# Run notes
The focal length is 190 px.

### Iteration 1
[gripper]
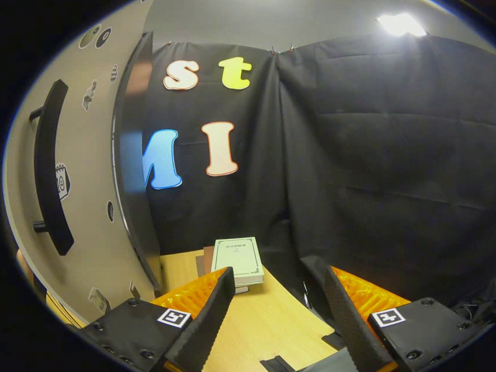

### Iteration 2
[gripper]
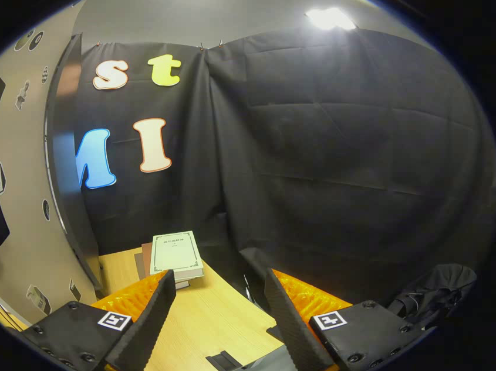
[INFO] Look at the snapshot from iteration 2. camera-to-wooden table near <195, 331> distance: 11.4 inches
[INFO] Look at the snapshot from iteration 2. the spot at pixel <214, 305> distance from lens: 15.4 inches
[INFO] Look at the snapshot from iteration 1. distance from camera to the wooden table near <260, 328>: 12.9 inches
